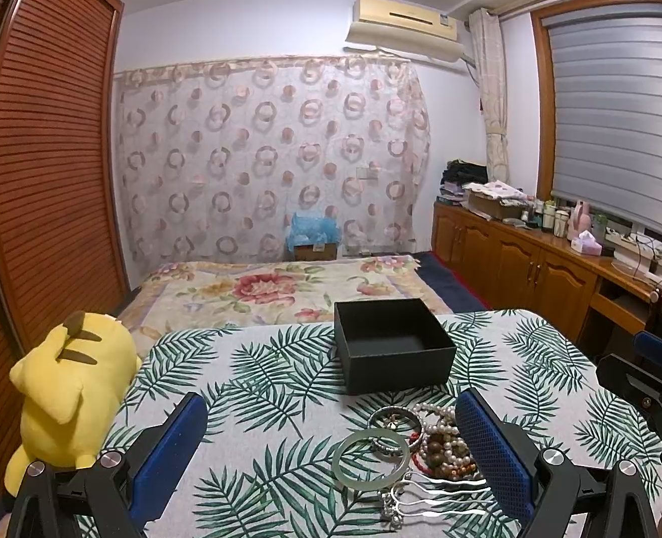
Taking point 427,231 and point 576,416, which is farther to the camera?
point 427,231

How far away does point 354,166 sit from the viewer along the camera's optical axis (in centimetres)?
218.5

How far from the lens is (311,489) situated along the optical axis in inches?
8.54

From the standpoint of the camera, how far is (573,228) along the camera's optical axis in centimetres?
130.1

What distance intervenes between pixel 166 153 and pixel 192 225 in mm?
575

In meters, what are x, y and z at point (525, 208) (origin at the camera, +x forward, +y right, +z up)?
(1.657, 1.223, 0.421)

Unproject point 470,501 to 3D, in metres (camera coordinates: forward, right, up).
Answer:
(0.192, 0.124, -0.199)

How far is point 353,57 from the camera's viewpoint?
6.224 feet

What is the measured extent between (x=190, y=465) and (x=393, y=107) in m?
2.391

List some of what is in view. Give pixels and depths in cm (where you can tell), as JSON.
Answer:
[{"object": "yellow plush toy", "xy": [67, 392]}, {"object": "slatted wardrobe", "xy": [31, 166]}, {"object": "bed", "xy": [272, 286], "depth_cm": 132.1}, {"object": "silver bracelet", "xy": [393, 417]}, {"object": "silver hairpin", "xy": [433, 502], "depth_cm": 19.7}, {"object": "pale green jade bangle", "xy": [370, 462]}]

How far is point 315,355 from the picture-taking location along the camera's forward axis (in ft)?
1.329

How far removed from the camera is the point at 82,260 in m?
0.846

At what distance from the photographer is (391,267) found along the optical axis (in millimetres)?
1541

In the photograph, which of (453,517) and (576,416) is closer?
(453,517)

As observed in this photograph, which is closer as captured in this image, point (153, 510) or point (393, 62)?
point (153, 510)

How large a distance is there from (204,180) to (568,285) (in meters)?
2.282

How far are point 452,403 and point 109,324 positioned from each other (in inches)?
28.38

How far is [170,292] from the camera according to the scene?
1.168 m
